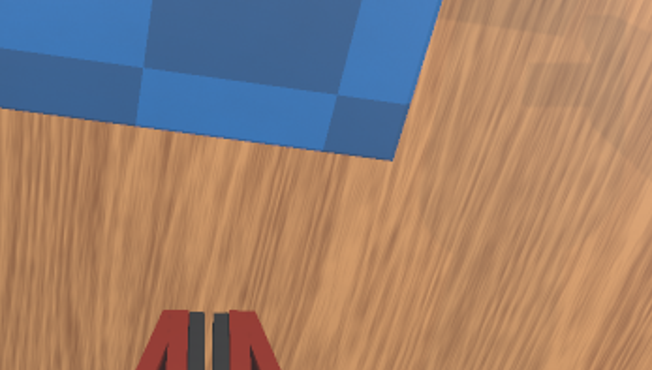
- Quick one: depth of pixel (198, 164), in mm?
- 1053 mm from the camera.
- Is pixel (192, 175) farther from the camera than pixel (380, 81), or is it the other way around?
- I'd go with pixel (192, 175).
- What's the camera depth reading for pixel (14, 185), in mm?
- I'd say 1043 mm.
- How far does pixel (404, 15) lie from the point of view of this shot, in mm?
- It's roughly 271 mm from the lens.
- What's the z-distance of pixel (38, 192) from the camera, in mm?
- It's 1052 mm away.
